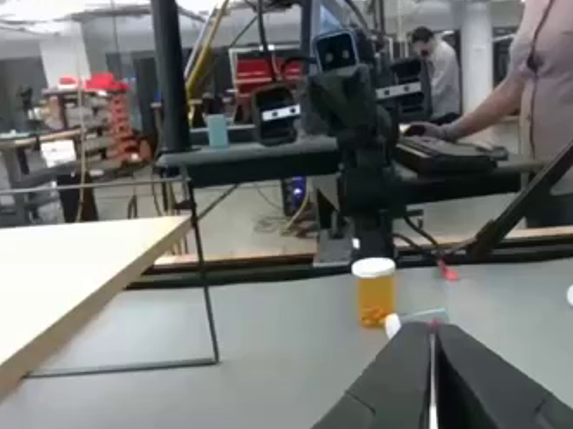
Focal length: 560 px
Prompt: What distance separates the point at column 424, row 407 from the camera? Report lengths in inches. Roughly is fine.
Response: 3

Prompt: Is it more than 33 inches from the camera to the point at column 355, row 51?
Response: no

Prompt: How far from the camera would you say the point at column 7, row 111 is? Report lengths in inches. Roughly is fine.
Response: 156

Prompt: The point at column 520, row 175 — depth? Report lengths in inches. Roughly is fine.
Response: 29

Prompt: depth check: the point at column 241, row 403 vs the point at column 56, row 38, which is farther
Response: point at column 56, row 38

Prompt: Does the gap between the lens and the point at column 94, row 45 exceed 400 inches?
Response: no

